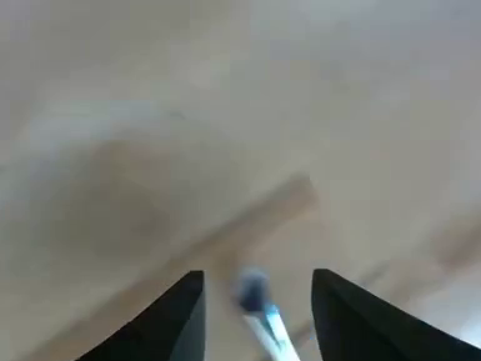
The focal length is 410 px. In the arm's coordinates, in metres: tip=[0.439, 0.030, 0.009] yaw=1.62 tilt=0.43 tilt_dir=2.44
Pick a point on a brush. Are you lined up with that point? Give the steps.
Brush: pixel (270, 336)
Spot straight below the gripper: (242, 277)
Gap right in the image ≈ 0.010 m
Gap up in the image ≈ -0.020 m
Image right, in the arm's axes = (cos(yaw), sin(yaw)) = (cos(1.62), sin(1.62)) = (-0.049, 0.999)
Image up, in the arm's axes = (-sin(yaw), cos(yaw)) = (-0.999, -0.049)
Move = gap right × image right + gap up × image up = 0.010 × (-0.049, 0.999) + (-0.020) × (-0.999, -0.049) = (0.019, 0.011) m
Target = tip + move = (0.439, 0.030) + (0.019, 0.011) = (0.458, 0.041) m
Length of the move = √(0.019² + 0.011²) = 0.022 m
Lined up (within 0.02 m)? 0.022 ≥ 0.02, so no
